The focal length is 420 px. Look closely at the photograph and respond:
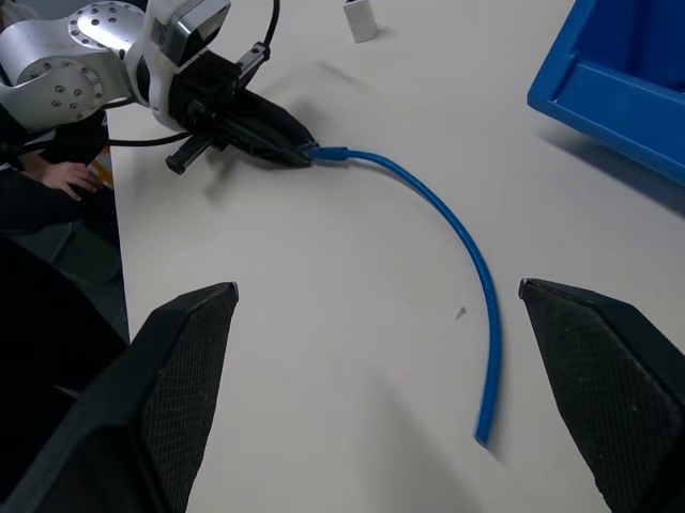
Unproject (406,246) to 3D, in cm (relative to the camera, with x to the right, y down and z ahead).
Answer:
(3.8, -0.6, 23.9)

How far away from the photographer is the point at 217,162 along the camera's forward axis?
0.36 metres

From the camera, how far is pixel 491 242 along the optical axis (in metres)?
0.22

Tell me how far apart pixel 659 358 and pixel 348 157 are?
0.801ft

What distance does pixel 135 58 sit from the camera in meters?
0.29

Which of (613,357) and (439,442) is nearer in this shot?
(613,357)

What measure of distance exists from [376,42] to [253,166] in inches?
6.31

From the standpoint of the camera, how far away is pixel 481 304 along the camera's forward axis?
0.676 ft

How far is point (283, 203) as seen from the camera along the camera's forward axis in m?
0.30

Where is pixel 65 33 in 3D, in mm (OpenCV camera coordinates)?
(-194, -159, 294)

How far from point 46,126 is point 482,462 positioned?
356 mm

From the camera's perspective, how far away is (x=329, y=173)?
0.30 meters

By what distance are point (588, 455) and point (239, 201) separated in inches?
11.06

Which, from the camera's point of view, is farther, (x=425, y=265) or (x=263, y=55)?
(x=263, y=55)

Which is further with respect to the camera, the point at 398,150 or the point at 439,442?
the point at 398,150

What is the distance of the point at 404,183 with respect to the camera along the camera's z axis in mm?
264

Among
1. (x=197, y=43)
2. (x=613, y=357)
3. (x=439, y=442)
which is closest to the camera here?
(x=613, y=357)

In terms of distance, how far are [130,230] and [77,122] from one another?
91 millimetres

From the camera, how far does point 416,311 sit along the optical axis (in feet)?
0.71

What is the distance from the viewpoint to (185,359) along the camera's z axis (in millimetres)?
70

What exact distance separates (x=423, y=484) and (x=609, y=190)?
17.3 centimetres

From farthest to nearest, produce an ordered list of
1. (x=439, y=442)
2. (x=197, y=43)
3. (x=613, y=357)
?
(x=197, y=43) > (x=439, y=442) > (x=613, y=357)

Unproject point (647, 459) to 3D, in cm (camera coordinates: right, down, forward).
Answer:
(4.5, 2.9, 6.1)
